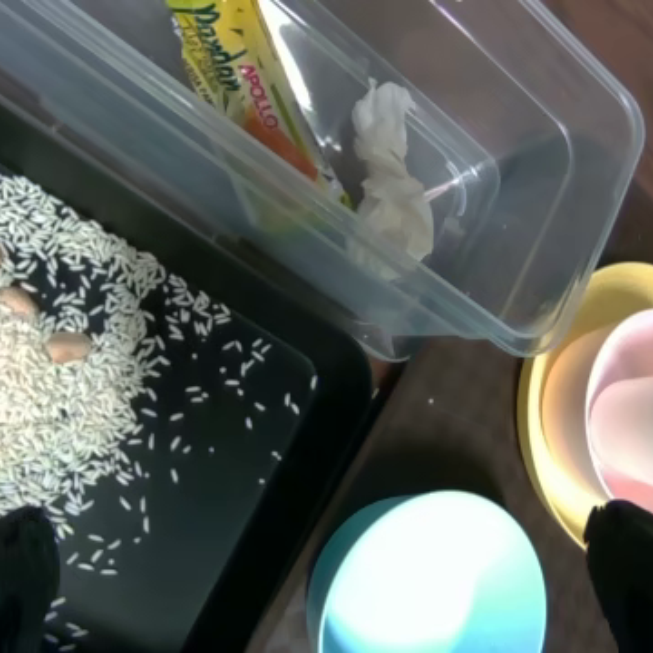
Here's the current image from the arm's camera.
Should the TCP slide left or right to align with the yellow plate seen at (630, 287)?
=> Right
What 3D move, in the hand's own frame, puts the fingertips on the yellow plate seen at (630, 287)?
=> Right by 19.6 cm, down by 6.7 cm and forward by 27.2 cm
